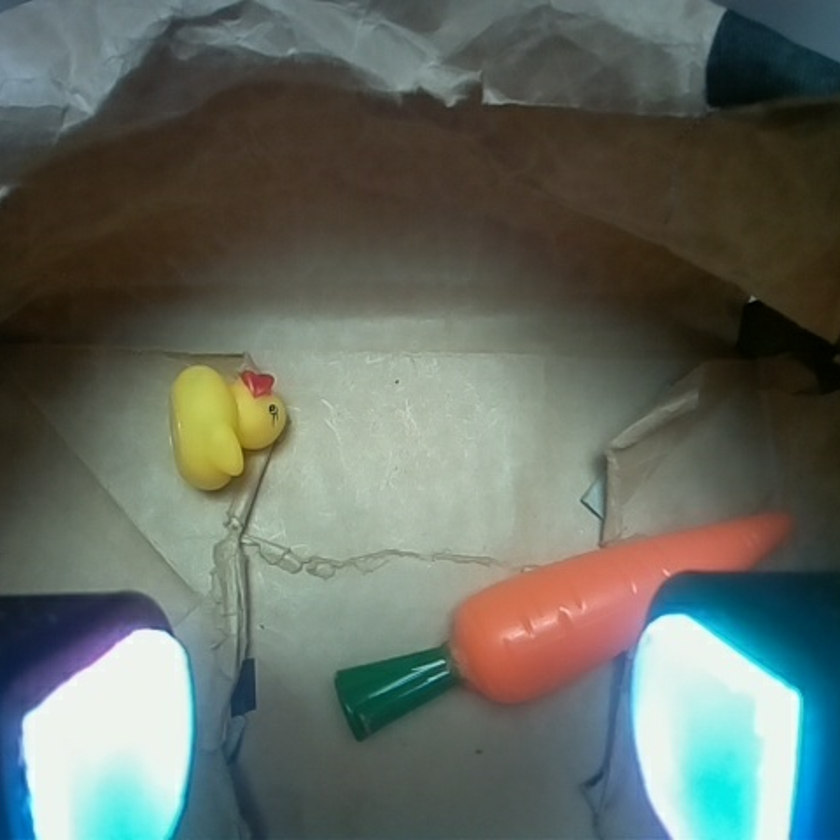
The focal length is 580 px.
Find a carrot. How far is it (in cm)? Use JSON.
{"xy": [546, 625], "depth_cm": 13.8}
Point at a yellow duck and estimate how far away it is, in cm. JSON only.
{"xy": [224, 419], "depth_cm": 14.6}
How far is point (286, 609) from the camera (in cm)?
15.6
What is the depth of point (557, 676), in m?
0.140
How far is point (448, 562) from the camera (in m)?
0.160
